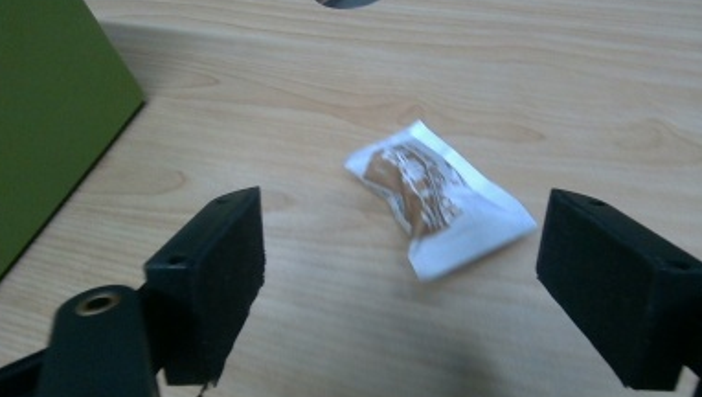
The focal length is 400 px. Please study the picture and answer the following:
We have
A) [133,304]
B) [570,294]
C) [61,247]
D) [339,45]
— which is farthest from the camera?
[339,45]

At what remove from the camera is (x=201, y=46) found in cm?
23.2

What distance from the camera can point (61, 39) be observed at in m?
0.159

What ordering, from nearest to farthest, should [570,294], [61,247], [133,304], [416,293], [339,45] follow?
[133,304], [570,294], [416,293], [61,247], [339,45]

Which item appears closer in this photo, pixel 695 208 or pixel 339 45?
pixel 695 208

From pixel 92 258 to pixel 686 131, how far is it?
250mm

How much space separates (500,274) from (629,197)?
63 millimetres

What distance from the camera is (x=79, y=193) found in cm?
17.5

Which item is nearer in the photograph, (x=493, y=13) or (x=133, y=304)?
(x=133, y=304)

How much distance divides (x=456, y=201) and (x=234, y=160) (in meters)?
0.098

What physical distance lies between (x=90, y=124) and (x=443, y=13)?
19.2 cm

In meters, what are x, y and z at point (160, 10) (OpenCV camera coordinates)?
(-0.123, -0.122, 0.259)

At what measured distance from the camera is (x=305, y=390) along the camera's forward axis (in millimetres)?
122

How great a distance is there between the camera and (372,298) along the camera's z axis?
0.451ft

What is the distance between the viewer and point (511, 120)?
179 millimetres

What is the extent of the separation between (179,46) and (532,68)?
196 mm

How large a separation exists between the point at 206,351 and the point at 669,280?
79mm

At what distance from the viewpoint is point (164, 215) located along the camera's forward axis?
0.165 meters

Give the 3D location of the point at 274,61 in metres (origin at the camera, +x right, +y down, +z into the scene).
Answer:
(-0.041, -0.075, 0.218)

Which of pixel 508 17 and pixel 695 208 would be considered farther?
pixel 508 17

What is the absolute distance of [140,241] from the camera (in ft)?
0.520

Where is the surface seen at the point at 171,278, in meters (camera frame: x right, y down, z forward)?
(-0.030, 0.013, 0.066)

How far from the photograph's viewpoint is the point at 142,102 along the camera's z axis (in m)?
0.207
